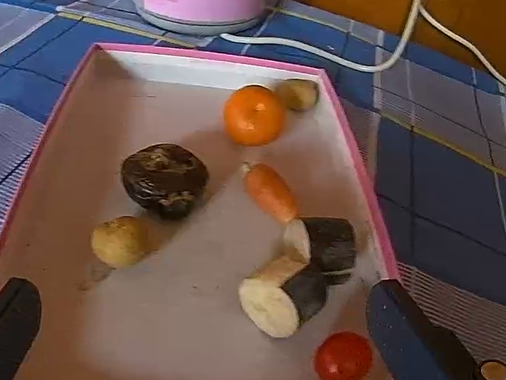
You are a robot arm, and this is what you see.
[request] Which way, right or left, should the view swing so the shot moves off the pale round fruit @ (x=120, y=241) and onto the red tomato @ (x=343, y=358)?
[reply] right
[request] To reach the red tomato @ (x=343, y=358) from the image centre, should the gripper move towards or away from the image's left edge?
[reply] away from
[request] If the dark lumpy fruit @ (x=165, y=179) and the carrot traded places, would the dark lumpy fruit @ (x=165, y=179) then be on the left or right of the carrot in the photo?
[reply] right
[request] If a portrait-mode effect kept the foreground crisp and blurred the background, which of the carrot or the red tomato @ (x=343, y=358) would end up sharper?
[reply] the red tomato
